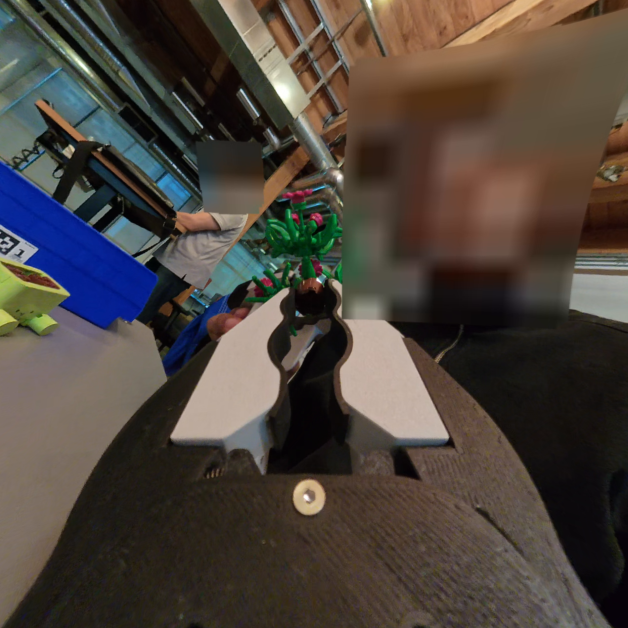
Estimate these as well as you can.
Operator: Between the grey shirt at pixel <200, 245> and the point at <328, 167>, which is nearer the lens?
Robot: The grey shirt at pixel <200, 245> is closer.
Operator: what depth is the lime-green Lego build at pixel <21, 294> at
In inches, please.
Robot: Maybe 8.1 inches.
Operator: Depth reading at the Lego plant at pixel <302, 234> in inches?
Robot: I'd estimate 5.6 inches.
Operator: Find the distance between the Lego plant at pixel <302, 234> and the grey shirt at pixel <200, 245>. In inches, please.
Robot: Just about 72.7 inches.
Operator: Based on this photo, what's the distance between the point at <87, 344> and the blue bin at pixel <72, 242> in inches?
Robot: I'd say 5.4 inches.
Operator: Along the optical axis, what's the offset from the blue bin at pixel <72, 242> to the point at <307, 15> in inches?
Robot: Looks like 84.7 inches.
